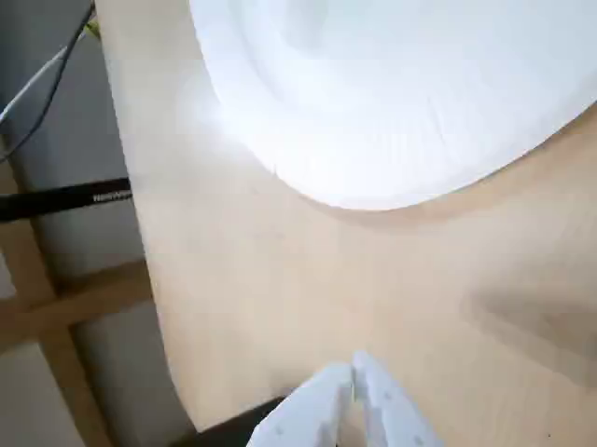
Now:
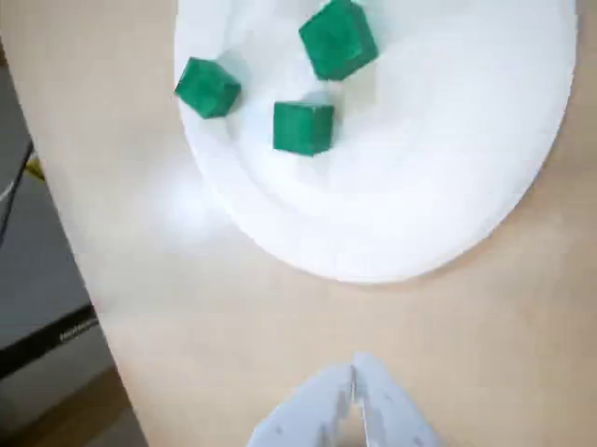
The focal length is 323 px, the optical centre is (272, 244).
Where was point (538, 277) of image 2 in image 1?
[580, 283]
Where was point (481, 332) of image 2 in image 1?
[465, 343]
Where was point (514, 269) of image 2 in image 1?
[544, 261]
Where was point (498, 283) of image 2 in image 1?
[512, 277]
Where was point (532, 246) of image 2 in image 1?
[585, 228]
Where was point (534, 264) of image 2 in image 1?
[579, 259]
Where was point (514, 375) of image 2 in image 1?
[494, 418]
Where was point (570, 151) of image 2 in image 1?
out of view
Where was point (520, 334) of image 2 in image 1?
[522, 365]
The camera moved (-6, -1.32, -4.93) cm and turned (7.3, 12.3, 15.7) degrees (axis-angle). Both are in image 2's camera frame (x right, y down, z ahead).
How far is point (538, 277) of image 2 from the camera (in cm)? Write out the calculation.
In image 1: (580, 283)
Lens distortion: small
With the camera's turn undone = (580, 283) rotated by (-7.3, -12.3, -15.7) degrees = (475, 251)
Parallax in x = 475 - 538 = -63 px
Pixels from centre = 475 - 272 = 203 px
Depth = (focal length * move right - pixels from centre * move ahead) / parallax = (323 * (-6) - 203 * (-4.93)) / (-63) = (-1938 - (-1000.79)) / (-63) = -937.21 / (-63) = 14.9 cm
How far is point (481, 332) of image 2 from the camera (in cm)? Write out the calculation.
In image 1: (465, 343)
Lens distortion: small
With the camera's turn undone = (465, 343) rotated by (-7.3, -12.3, -15.7) degrees = (409, 332)
Parallax in x = 409 - 481 = -72 px
Pixels from centre = 409 - 272 = 137 px
Depth = (focal length * move right - pixels from centre * move ahead) / parallax = (323 * (-6) - 137 * (-4.93)) / (-72) = (-1938 - (-675.41)) / (-72) = -1262.59 / (-72) = 17.5 cm
